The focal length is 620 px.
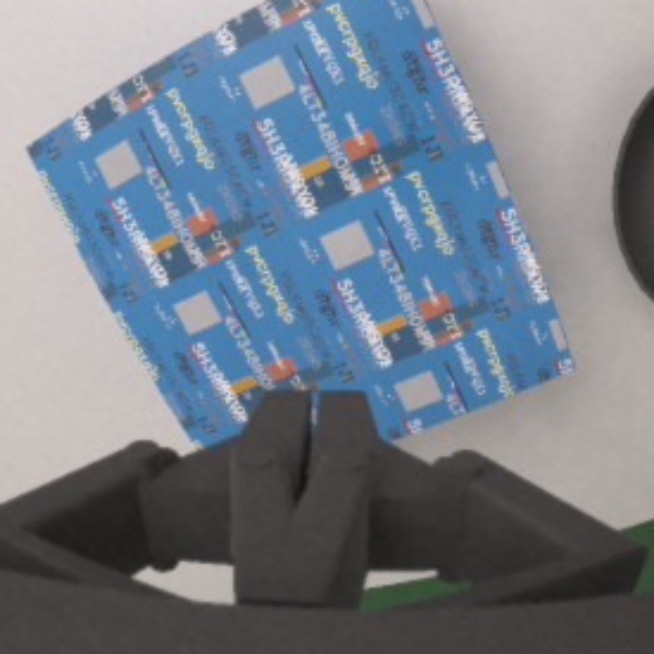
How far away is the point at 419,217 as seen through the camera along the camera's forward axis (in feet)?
0.77

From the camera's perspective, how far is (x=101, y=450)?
0.40m

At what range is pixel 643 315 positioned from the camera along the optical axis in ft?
1.05

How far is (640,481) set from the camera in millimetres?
363

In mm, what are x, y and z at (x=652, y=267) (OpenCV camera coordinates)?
(171, -30, 291)

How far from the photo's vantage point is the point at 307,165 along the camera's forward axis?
0.23m

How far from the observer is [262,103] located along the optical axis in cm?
22.4

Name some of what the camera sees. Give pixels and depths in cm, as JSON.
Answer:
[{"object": "box", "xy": [307, 215], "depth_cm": 24.0}]

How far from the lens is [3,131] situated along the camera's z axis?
319 millimetres

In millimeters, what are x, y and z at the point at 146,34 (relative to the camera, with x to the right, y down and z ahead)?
(-98, -153, 291)

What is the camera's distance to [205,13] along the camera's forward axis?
0.28 m
